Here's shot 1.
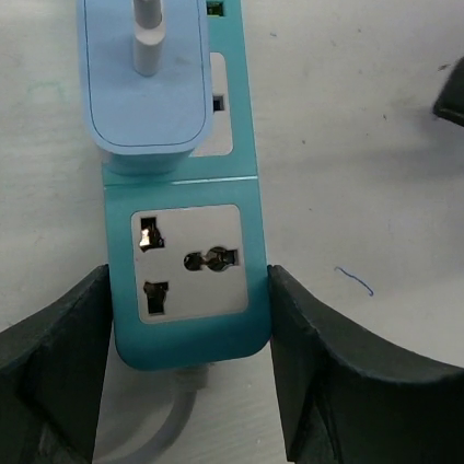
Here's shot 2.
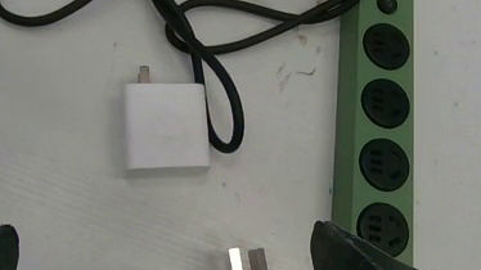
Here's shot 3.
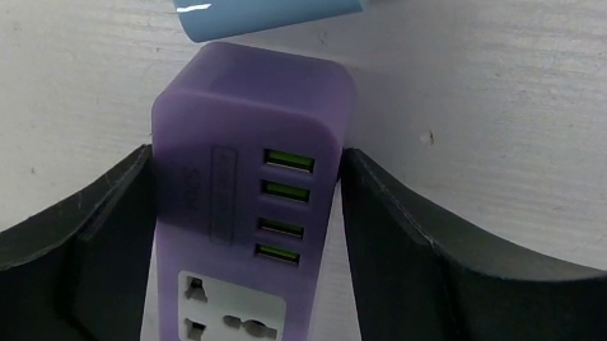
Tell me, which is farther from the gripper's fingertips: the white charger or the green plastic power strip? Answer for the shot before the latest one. the green plastic power strip
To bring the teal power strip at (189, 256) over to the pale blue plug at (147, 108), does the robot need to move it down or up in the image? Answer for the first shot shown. up
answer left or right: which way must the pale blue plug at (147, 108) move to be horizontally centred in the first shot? right
